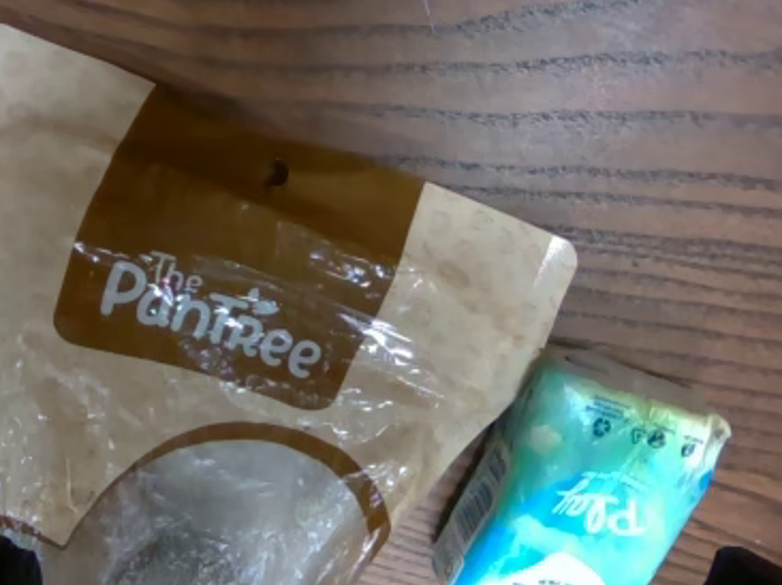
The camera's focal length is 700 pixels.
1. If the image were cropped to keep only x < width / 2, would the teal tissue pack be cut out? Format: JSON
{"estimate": "yes"}
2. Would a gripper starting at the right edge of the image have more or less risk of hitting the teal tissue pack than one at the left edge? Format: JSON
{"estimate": "more"}
